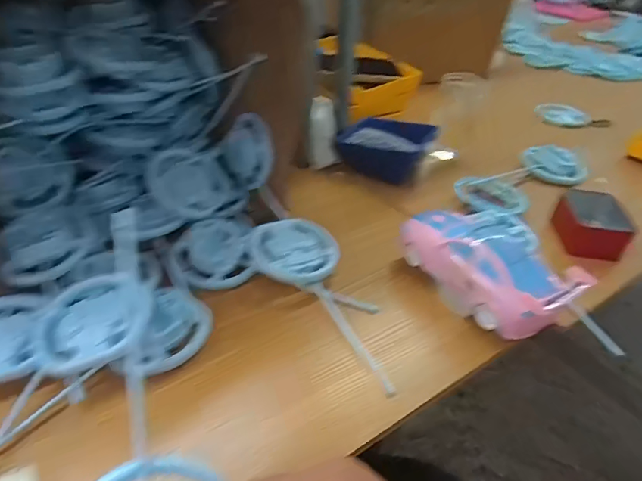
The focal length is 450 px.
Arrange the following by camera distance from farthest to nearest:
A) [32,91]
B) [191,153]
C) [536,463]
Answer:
[536,463] > [191,153] > [32,91]

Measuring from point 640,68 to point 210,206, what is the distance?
1188 millimetres

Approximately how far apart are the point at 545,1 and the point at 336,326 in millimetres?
2288

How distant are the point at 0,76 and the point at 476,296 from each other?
1.826 feet

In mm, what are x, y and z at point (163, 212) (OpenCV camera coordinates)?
(-193, -34, 547)

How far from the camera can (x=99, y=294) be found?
1.436 ft

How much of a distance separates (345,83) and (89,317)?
0.503m

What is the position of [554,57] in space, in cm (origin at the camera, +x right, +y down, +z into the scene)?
(65.7, -51.4, 125.4)

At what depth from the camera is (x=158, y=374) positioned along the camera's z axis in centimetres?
42.1

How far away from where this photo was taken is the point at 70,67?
515 mm

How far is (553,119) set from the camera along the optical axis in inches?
36.29

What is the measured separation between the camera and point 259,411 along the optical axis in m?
0.432

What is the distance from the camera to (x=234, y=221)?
1.905 ft

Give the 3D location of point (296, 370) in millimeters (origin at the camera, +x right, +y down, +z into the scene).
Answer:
(-25, 133, 454)

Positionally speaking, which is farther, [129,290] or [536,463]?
[536,463]

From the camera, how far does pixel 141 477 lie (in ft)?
0.831

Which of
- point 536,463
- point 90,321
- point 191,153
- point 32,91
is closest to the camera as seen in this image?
point 90,321

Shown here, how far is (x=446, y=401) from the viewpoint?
3.950ft

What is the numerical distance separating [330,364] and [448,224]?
0.698 feet

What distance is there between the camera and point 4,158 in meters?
0.533

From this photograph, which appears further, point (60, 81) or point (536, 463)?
point (536, 463)

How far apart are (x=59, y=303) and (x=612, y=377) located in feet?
4.409

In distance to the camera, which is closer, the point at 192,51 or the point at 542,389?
the point at 192,51
